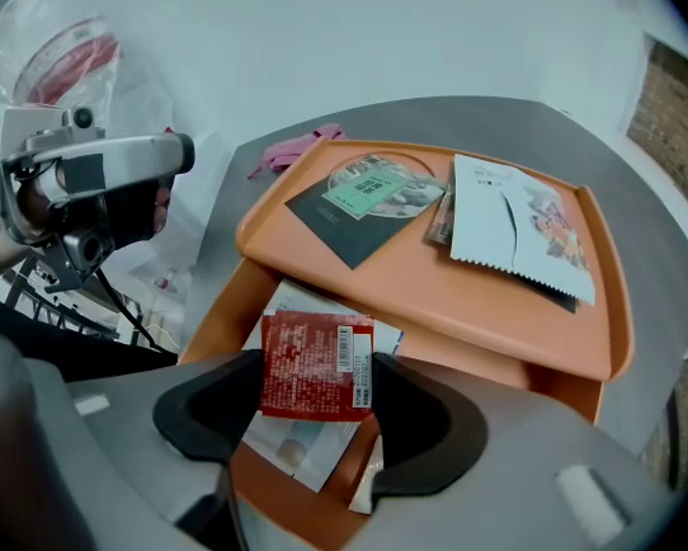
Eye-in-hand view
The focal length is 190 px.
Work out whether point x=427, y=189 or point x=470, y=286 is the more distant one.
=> point x=427, y=189
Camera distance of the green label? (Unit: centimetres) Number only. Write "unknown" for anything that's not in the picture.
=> 11.0
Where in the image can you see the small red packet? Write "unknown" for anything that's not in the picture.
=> x=316, y=366
